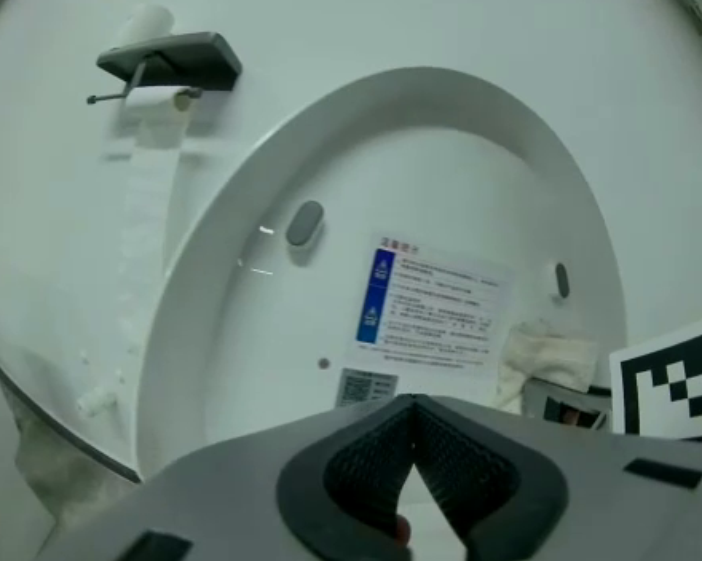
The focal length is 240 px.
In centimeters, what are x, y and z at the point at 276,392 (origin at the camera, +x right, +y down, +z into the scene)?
(-6.3, 9.1, 19.0)

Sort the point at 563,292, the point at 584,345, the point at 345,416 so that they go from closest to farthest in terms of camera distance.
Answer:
the point at 345,416 → the point at 584,345 → the point at 563,292

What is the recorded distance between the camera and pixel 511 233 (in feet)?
0.68

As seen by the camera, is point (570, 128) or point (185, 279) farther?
point (570, 128)

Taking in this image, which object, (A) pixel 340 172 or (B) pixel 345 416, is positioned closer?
(B) pixel 345 416

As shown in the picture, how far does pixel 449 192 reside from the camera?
204 millimetres

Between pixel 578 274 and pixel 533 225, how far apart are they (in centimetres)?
8.5

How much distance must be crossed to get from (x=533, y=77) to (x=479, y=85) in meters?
0.29

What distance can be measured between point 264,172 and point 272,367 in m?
0.14

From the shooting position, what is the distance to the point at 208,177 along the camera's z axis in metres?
0.36

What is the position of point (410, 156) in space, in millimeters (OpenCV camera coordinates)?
(51, -115, 204)

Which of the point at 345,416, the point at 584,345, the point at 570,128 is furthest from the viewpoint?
the point at 570,128

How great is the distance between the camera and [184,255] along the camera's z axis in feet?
0.44

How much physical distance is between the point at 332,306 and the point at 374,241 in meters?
0.06

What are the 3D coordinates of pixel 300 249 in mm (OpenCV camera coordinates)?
(-38, -23, 184)

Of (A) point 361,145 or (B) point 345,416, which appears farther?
(A) point 361,145

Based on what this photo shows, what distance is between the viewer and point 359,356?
0.641 feet

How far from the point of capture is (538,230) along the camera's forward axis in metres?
0.21

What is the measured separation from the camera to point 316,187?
19.5cm

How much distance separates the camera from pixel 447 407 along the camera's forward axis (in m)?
0.09

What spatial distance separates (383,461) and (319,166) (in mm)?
204

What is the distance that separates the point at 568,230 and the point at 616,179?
1.114 ft

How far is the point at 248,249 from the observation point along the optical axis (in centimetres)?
18.6
